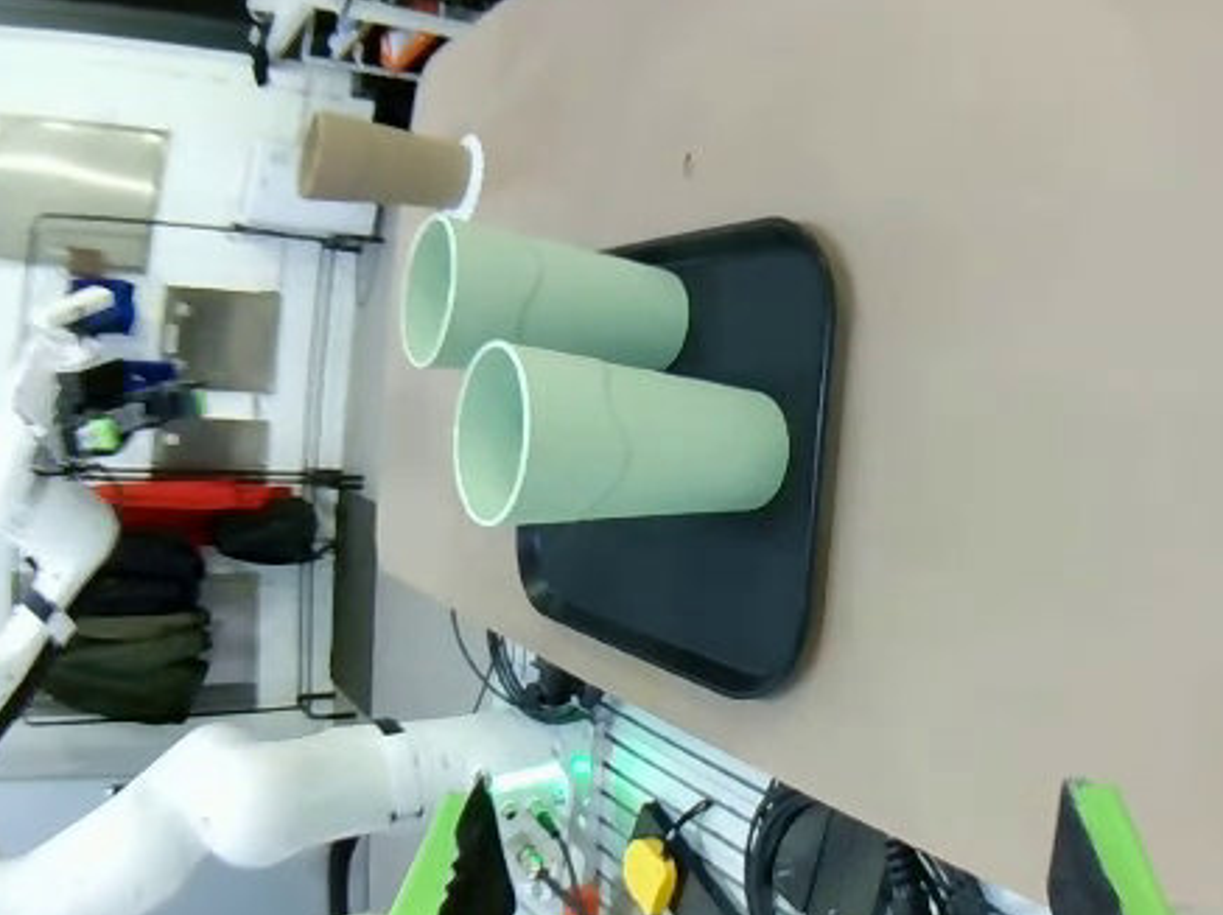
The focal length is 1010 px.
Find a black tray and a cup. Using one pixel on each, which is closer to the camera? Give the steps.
Black tray: at (698, 594), depth ≈ 60.2 cm
Cup: at (561, 435), depth ≈ 44.0 cm
Compare the depths: 44.0 < 60.2
Answer: cup
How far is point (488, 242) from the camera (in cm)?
53.4
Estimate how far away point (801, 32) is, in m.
0.530
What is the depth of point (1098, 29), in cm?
37.9
